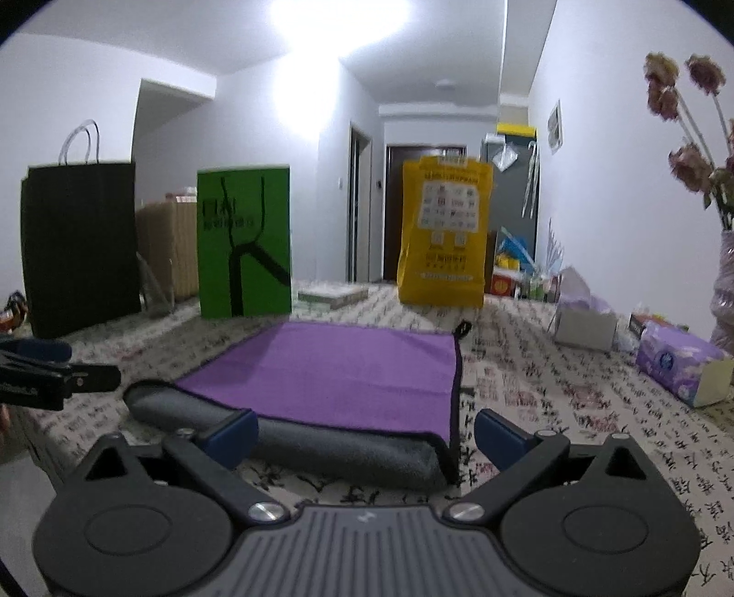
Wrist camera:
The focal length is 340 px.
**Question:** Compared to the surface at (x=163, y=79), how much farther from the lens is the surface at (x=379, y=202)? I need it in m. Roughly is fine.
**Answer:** About 2.5 meters

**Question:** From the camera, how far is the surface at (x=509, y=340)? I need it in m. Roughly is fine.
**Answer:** About 0.5 meters

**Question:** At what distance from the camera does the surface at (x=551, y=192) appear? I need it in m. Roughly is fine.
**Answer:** About 2.2 meters

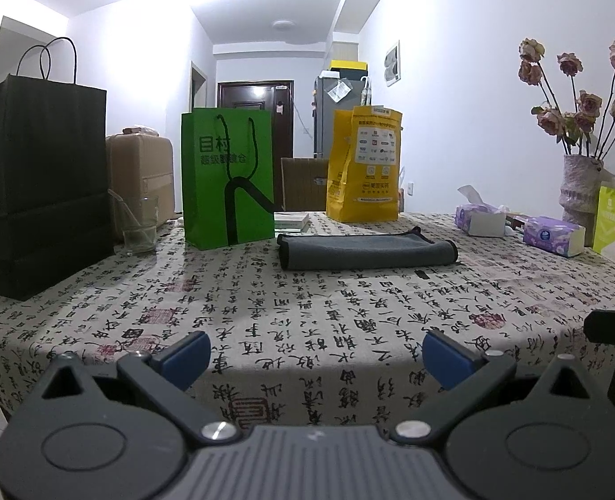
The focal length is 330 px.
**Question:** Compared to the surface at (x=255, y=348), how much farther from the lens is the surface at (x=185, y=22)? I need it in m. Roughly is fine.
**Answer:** About 2.5 meters

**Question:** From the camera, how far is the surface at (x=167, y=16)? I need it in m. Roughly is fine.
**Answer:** About 2.5 meters

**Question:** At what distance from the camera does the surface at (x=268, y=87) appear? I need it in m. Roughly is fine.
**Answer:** About 4.7 meters

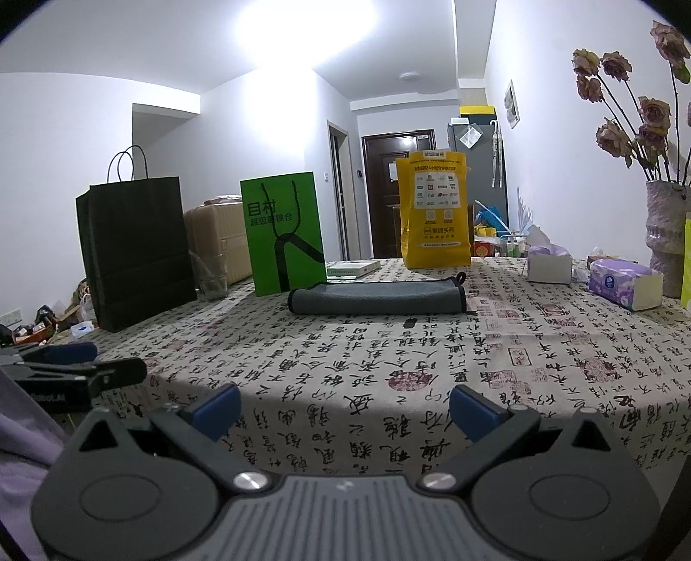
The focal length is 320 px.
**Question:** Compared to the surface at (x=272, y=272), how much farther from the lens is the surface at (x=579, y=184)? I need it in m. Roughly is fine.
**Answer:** About 0.3 meters

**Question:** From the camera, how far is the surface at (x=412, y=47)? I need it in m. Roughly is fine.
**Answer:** About 2.6 meters

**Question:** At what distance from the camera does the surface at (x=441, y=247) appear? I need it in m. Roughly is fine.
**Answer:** About 0.8 meters

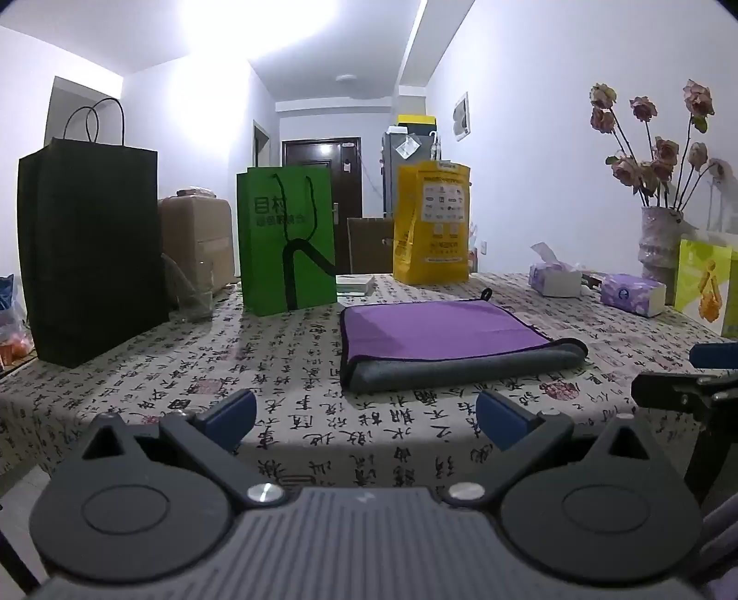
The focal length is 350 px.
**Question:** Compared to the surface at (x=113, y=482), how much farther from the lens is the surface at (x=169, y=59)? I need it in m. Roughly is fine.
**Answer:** About 2.3 meters

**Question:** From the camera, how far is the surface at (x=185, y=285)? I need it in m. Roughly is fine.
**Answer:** About 0.6 meters

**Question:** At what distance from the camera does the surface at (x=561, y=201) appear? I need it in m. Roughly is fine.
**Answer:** About 1.2 meters

